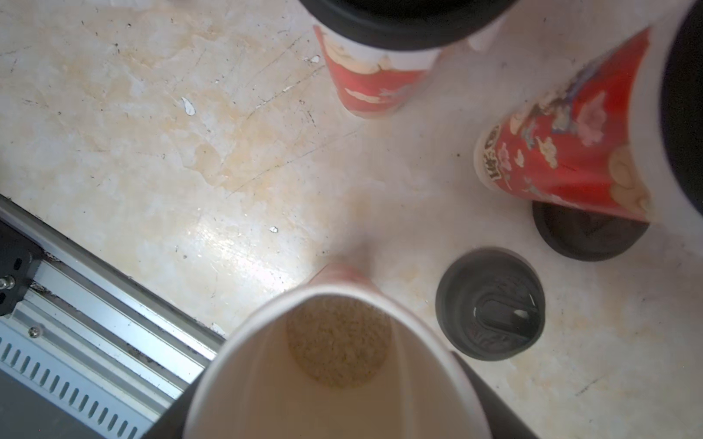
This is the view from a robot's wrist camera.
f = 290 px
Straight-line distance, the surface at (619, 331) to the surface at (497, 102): 21.5 centimeters.
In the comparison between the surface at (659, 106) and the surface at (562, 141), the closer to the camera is the surface at (659, 106).
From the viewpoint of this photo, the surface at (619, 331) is 27.3 centimeters away.
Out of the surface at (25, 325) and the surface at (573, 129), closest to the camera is the surface at (573, 129).
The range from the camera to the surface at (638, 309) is 27.2 centimeters.
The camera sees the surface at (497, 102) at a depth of 25.4 centimeters.
